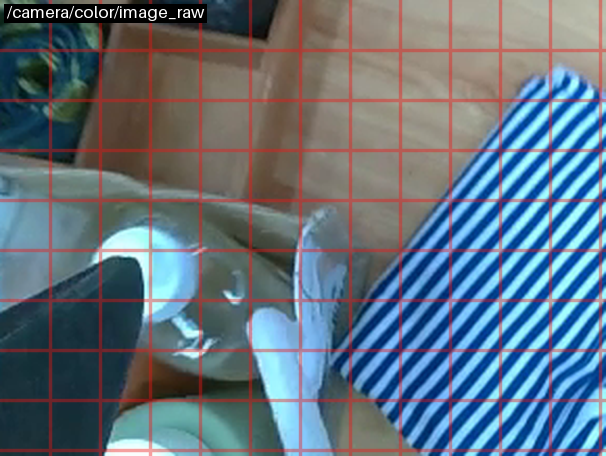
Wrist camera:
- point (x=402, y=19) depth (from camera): 462mm
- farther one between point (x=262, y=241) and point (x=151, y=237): point (x=262, y=241)
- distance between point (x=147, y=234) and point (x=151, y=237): 2mm
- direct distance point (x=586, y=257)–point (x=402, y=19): 172mm
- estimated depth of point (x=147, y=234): 288mm
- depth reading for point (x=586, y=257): 408mm
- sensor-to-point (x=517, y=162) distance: 424mm
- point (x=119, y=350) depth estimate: 147mm
